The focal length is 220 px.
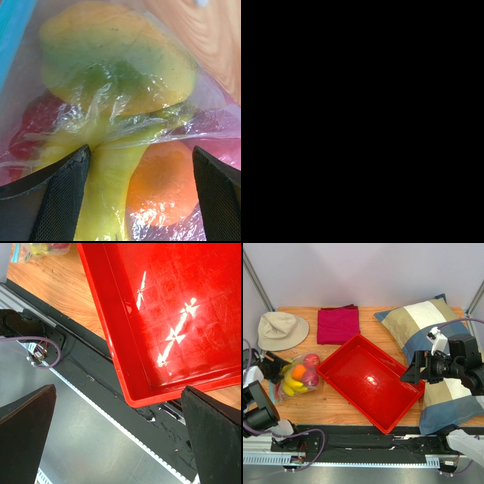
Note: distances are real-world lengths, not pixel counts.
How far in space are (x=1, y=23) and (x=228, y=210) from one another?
15.1cm

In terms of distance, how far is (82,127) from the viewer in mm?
143

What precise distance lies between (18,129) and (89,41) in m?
0.08

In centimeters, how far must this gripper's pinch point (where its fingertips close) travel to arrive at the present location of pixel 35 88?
8.1

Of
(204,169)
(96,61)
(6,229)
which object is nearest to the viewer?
(6,229)

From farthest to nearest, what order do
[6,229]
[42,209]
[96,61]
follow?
[96,61], [42,209], [6,229]

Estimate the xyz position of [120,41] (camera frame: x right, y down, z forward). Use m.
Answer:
(0.000, -0.050, 0.138)

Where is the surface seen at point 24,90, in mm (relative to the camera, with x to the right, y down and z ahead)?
(-62, -20, 149)

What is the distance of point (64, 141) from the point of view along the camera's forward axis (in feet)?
0.47

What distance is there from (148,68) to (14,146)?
0.10 metres

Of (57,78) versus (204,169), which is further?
(57,78)

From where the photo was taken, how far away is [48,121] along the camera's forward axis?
0.479 ft

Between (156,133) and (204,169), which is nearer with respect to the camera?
(204,169)

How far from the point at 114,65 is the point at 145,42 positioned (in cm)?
2.5

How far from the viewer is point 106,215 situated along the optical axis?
13.2 centimetres

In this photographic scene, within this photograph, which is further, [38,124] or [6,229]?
[38,124]

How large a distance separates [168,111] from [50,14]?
0.321ft

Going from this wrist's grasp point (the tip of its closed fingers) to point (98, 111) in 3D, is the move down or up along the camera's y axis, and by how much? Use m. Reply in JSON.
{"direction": "up", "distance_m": 0.026}

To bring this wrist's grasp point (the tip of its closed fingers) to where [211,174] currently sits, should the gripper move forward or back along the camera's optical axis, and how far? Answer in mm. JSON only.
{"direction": "back", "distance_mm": 43}

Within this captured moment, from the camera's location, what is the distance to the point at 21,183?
8.7 cm

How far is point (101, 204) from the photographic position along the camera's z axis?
133 mm

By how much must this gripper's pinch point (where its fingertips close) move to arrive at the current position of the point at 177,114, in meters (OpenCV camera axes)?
(0.026, -0.024, 0.003)

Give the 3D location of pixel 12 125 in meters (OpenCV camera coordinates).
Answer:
(-0.071, 0.003, 0.152)

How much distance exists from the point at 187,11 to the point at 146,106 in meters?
0.12

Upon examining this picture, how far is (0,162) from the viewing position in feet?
0.50

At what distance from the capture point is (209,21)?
0.707ft

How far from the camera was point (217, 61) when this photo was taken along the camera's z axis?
25.3cm
